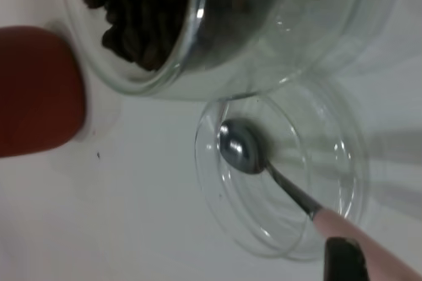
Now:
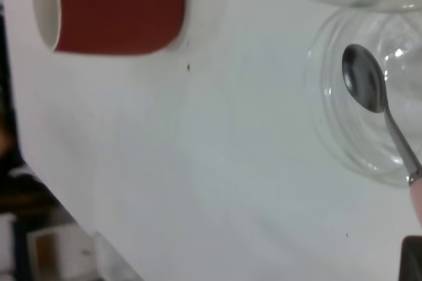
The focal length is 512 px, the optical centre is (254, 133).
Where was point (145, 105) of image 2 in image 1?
[65, 197]
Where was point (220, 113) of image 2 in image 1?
[134, 198]
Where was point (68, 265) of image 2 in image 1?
out of view
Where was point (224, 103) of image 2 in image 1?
[136, 188]
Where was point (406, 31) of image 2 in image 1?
[277, 106]
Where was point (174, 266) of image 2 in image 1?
out of view
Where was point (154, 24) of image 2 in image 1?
[55, 120]
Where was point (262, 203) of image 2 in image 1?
out of view
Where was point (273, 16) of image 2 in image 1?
[165, 100]
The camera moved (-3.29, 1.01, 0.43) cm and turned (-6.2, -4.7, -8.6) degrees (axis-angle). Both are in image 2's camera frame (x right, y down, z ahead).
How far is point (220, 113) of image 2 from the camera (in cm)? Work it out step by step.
Same point in image 1: (134, 198)
Lens distortion: small
Without the rotation = (134, 198) rotated by (6.2, 4.7, 8.6) degrees = (174, 127)
Shift in x = 174 - 220 = -46 px
Pixels from centre = 174 - 254 = -80 px
Depth = (focal length * move right - pixels from centre * move ahead) / shift = (512 * (-3.29) - (-80) * 0.43) / (-46) = (-1684.48 - (-34.4)) / (-46) = -1650.08 / (-46) = 35.9 cm
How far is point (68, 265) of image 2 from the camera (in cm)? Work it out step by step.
Same point in image 1: out of view, so can't triangulate
Depth by eye ~ 302.9 cm
